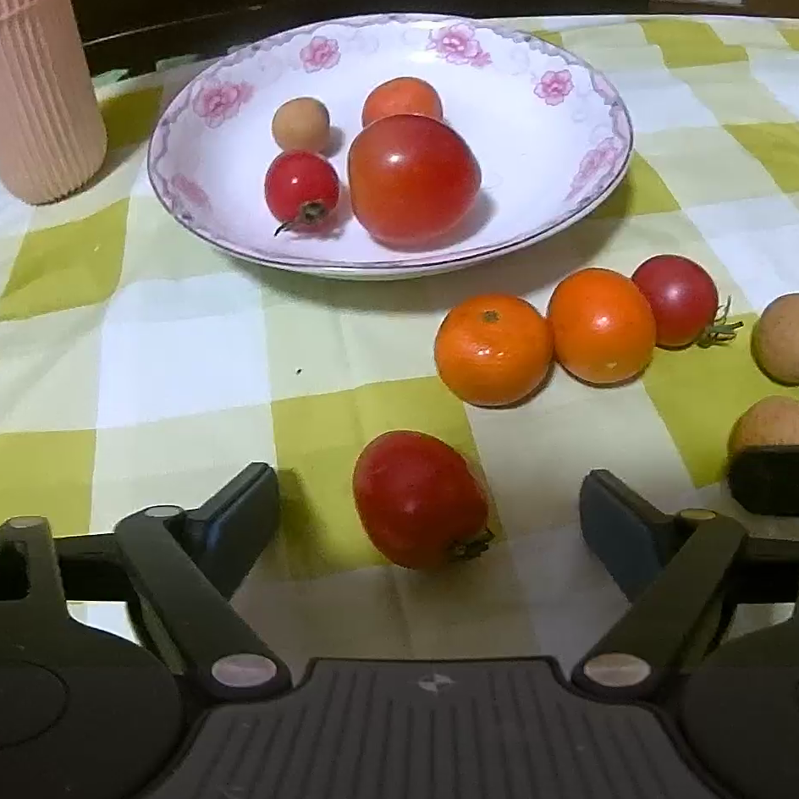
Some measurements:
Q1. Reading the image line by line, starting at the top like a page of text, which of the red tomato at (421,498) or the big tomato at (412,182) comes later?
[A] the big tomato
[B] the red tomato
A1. B

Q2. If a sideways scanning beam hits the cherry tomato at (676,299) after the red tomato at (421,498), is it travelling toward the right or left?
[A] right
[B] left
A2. A

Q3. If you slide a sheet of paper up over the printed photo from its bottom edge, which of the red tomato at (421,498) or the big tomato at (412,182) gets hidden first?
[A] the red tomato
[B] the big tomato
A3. A

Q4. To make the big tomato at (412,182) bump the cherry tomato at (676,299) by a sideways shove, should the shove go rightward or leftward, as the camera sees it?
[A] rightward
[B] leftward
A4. A

